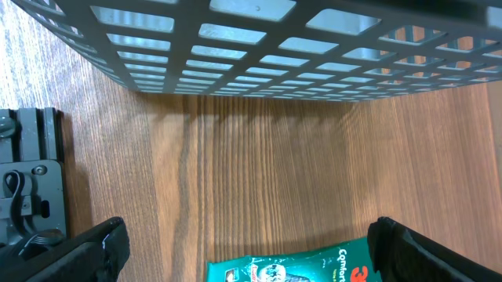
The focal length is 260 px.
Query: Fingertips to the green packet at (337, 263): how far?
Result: Around 305 mm to the green packet at (337, 263).
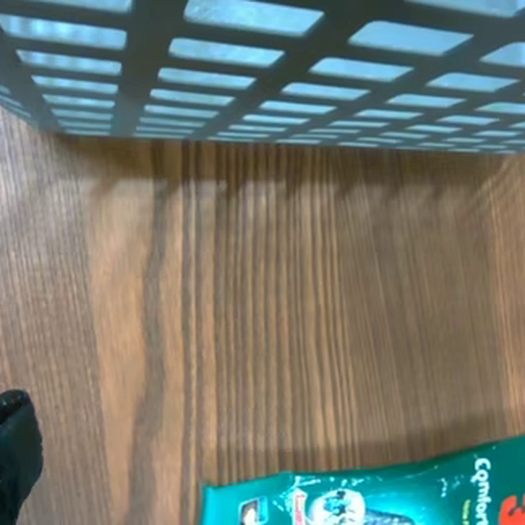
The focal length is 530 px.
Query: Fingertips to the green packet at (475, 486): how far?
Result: Around 307 mm to the green packet at (475, 486).
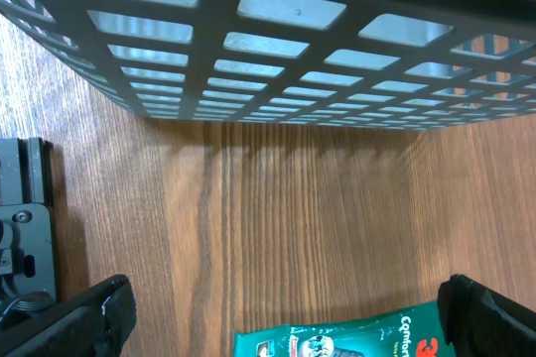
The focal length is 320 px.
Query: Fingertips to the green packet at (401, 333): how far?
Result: Around 307 mm to the green packet at (401, 333).
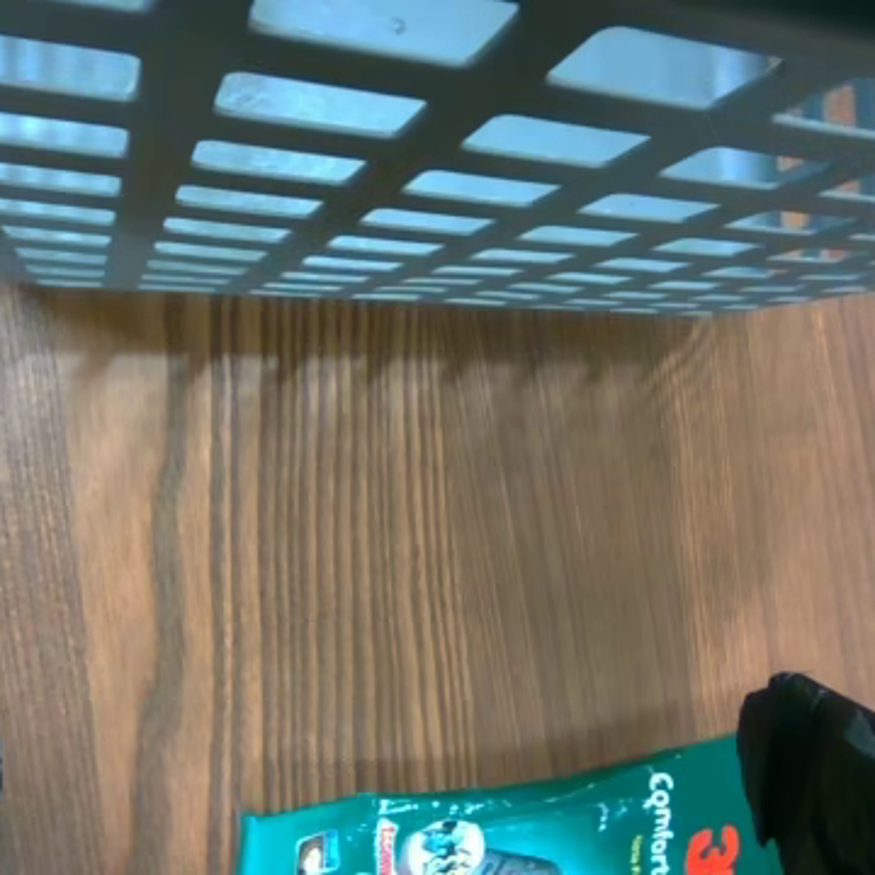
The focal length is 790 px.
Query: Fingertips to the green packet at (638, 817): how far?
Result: Around 302 mm to the green packet at (638, 817).
